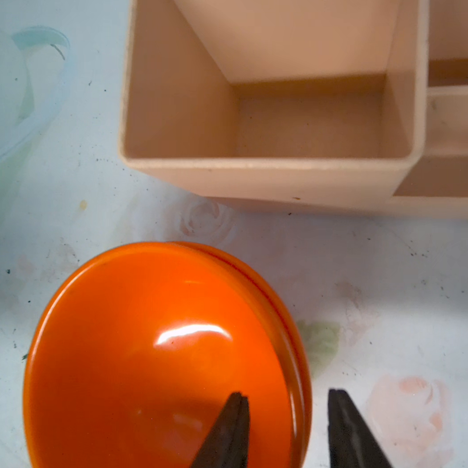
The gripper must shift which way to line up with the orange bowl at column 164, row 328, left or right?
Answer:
left
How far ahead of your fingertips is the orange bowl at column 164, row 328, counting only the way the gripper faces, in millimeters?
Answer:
36
